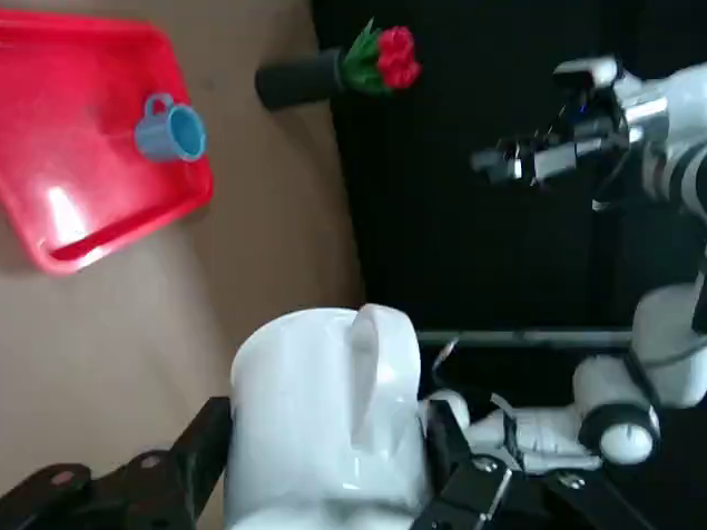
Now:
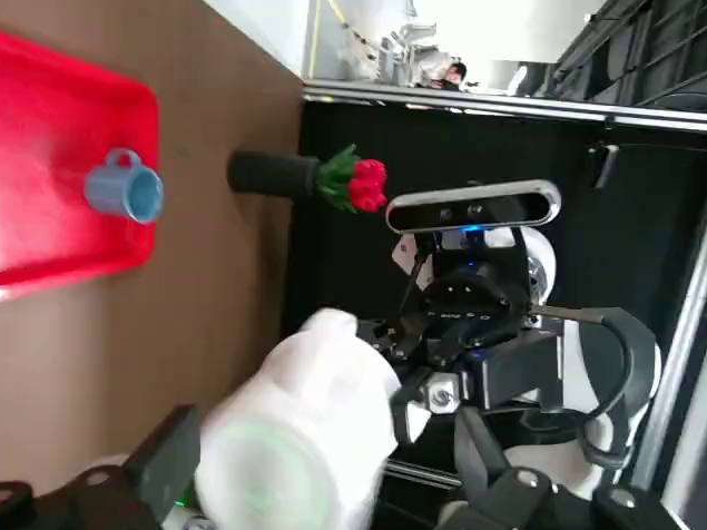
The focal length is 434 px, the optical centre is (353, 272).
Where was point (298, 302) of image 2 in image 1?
[364, 204]
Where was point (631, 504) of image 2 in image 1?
on the gripper
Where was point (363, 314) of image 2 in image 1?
[429, 198]
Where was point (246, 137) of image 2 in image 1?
[264, 50]
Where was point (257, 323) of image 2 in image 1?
[330, 233]
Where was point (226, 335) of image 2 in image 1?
[304, 250]
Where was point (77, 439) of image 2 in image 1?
[207, 358]
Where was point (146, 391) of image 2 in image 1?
[249, 311]
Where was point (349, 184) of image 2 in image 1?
[377, 64]
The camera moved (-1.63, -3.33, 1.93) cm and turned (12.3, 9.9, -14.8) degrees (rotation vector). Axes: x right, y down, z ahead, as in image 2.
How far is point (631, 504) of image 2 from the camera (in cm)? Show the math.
In image 1: it moves with the camera, so can't triangulate
Depth by eye ≈ 8.7 cm
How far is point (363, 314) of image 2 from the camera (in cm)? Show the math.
In image 1: (429, 198)
Lens distortion: small
With the camera's turn undone = (429, 198) rotated by (-12.3, -9.9, 14.8) degrees = (357, 303)
Disparity in y = 303 − 314 = -11 px
Pixels from centre = 303 − 272 = 31 px
Depth = (focal length × move down − pixels from centre × move ahead) / disparity = (434 × (-3.33) − 31 × 1.93) / (-11) = (-1445.22 − 59.83) / (-11) = -1505.05 / (-11) = 136.8 cm
